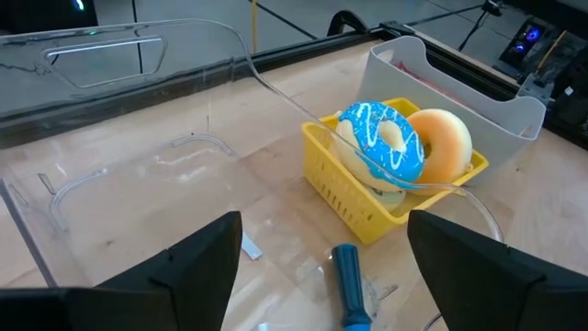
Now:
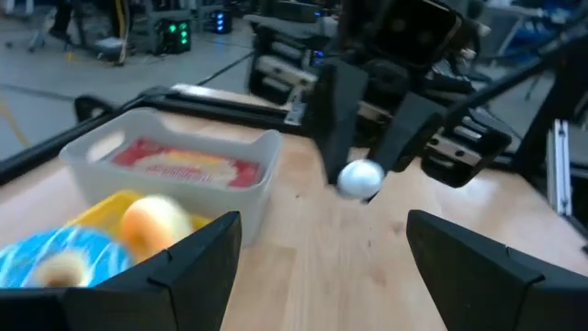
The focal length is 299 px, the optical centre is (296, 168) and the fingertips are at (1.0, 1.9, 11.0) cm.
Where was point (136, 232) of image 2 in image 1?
[426, 131]
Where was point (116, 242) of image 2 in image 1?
[416, 132]
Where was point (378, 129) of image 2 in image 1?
out of view
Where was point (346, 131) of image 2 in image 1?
out of view
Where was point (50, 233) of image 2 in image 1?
[383, 105]
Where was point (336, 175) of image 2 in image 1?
out of view
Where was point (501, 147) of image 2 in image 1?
out of view
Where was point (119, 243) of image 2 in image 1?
[417, 134]
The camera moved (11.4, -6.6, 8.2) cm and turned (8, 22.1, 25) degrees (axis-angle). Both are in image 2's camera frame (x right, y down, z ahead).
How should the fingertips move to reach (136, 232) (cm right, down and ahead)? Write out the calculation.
In image 1: (426, 131)
Lens distortion: small
Without the rotation = (426, 131) rotated by (-8, -22.1, -25) degrees = (289, 150)
Parallax in x = 289 - 136 = 153 px
Pixels from centre = 289 - 296 = -7 px
Depth = (focal length * move right - pixels from centre * move ahead) / parallax = (299 * 11.4 - (-7) * 8.2) / 153 = (3408.6 - (-57.4)) / 153 = 3466 / 153 = 22.7 cm
Right of the camera ~ -12.3 cm
Down from the camera ~ 4.8 cm
From the fingertips = (right, down, depth) - fingertips = (-12.3, 4.8, 22.7) - (1.0, 1.9, 11.0) = (-13.3, 2.9, 11.7) cm
Between the fingers? no
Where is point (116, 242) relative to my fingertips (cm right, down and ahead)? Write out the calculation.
In image 1: (416, 132)
Lens distortion: small
Without the rotation = (416, 132) rotated by (-8, -22.1, -25) degrees = (282, 154)
Parallax in x = 282 - 116 = 166 px
Pixels from centre = 282 - 296 = -14 px
Depth = (focal length * move right - pixels from centre * move ahead) / parallax = (299 * 11.4 - (-14) * 8.2) / 166 = (3408.6 - (-114.8)) / 166 = 3523.4 / 166 = 21.2 cm
Right of the camera = (x - centre x) * depth / focal length = (116 - 296) * 21.2 / 299 = -12.8 cm
Down from the camera = (y - centre y) * depth / focal length = (242 - 168) * 21.2 / 299 = 5.2 cm
From the fingertips = (right, down, depth) - fingertips = (-12.8, 5.2, 21.2) - (1.0, 1.9, 11.0) = (-13.8, 3.3, 10.2) cm
Between the fingers? no
